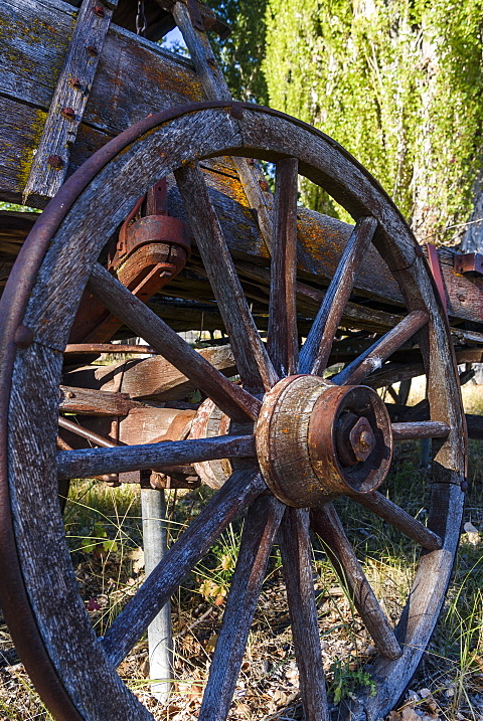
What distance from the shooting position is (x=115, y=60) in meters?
1.83

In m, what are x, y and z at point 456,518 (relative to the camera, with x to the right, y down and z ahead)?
(0.80, 0.59, 2.19)

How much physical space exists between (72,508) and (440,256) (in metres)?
2.67

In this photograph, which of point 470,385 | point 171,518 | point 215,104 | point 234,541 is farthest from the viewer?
point 470,385

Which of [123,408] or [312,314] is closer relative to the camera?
[123,408]

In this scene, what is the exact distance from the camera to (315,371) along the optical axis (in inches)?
73.5

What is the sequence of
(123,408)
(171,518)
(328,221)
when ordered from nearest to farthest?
(123,408) < (328,221) < (171,518)

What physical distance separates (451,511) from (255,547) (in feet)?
3.03

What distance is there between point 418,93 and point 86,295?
21.6ft

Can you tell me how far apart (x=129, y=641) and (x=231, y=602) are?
1.27 ft

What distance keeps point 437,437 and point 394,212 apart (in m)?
0.86

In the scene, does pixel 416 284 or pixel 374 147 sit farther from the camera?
pixel 374 147

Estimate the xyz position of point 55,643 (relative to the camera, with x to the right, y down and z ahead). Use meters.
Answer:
(-0.34, 0.51, 1.07)

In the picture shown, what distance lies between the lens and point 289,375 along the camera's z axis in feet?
5.77

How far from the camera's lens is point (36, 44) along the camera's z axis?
166 centimetres

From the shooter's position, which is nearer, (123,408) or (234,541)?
(123,408)

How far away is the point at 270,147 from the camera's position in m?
1.70

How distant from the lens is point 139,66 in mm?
1900

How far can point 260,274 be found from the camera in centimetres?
213

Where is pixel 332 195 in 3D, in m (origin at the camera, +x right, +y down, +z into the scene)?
(0.31, -0.56, 2.04)

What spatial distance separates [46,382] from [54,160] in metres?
0.71

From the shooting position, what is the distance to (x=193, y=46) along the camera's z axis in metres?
2.12

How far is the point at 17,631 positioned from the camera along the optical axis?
103 centimetres
